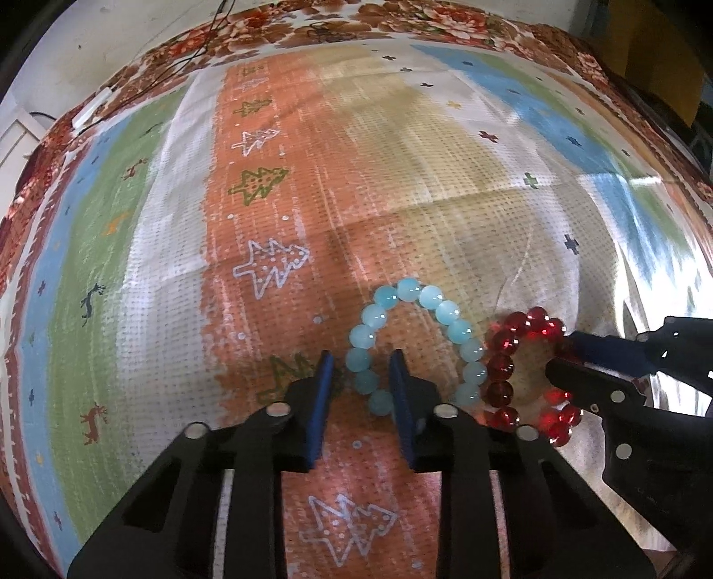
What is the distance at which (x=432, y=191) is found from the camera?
6.22 inches

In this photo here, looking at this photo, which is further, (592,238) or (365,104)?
(365,104)

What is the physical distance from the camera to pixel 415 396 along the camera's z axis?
8.6 centimetres

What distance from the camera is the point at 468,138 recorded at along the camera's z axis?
0.608ft

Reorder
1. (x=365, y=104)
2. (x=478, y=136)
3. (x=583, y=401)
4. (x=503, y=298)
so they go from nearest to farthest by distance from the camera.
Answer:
(x=583, y=401)
(x=503, y=298)
(x=478, y=136)
(x=365, y=104)

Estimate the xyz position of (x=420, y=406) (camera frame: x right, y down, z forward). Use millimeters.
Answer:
(19, 36, 81)

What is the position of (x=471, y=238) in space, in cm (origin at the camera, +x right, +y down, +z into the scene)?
(6.2, -3.1, 14.3)

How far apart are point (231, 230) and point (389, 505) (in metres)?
0.17

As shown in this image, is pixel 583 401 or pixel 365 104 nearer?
pixel 583 401

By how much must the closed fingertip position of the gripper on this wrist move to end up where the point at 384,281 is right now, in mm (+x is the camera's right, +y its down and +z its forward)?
(12, -41, 4)

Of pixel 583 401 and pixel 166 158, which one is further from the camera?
pixel 166 158

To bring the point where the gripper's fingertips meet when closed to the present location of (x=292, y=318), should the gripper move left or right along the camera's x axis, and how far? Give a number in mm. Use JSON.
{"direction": "left", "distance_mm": 32}

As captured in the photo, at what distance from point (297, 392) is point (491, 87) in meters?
0.40

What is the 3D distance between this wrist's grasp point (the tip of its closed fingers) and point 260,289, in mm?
63

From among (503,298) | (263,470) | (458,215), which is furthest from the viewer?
(458,215)

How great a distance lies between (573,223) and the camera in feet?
0.49

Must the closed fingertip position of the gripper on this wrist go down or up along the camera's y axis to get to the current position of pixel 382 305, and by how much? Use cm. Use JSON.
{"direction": "up", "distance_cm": 2.9}

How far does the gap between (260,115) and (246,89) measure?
90 millimetres

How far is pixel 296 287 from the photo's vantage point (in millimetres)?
133

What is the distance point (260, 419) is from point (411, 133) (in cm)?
21.1

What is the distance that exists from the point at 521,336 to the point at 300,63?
1.341ft

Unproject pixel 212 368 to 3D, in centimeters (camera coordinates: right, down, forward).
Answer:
(-7.0, 3.5, 11.3)

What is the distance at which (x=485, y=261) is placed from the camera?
138 mm

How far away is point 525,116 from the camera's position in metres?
0.22

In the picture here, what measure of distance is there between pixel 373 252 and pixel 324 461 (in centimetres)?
10.3

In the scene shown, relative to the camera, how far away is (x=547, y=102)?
0.846ft

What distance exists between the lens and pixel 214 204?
0.16 m
